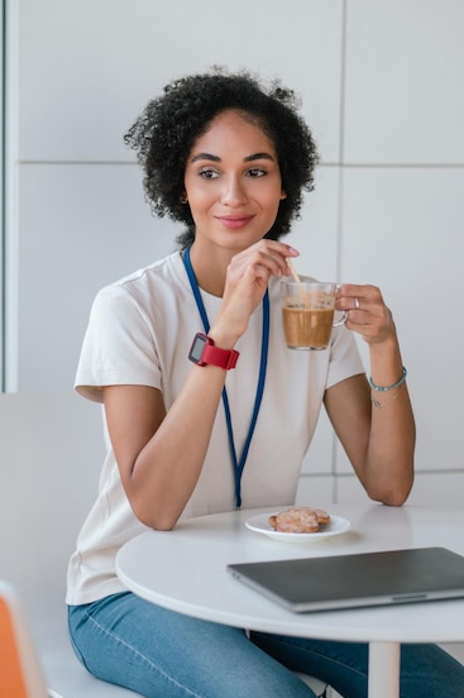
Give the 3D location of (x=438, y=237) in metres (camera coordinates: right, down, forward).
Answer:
(0.55, -0.30, 2.93)

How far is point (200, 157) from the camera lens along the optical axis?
7.04ft

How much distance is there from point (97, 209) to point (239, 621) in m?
1.54

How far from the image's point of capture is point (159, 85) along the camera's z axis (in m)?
2.72

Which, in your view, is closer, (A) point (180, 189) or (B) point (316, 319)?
(B) point (316, 319)

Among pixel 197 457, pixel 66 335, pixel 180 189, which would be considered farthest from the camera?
pixel 66 335

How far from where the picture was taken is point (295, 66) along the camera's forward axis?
2801 mm

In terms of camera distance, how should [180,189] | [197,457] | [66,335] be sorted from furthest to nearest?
[66,335] > [180,189] > [197,457]

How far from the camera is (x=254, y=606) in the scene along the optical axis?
1426 mm

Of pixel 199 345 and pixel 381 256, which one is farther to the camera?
pixel 381 256

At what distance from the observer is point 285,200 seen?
7.76 ft

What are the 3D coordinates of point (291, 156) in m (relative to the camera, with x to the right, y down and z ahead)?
(0.12, -0.40, 2.28)

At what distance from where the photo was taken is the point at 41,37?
2.63 m

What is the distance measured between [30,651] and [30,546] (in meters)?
1.29

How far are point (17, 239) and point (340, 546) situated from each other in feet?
4.28

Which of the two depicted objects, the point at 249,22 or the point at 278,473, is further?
the point at 249,22

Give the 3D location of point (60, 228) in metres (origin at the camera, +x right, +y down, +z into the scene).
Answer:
(-0.42, -0.29, 2.69)

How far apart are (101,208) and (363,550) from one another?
1.32 meters

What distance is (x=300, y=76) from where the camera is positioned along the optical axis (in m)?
2.81

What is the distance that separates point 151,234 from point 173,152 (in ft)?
1.84

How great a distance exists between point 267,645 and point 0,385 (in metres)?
1.10

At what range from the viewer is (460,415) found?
9.82 ft

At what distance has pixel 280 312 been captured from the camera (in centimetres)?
216
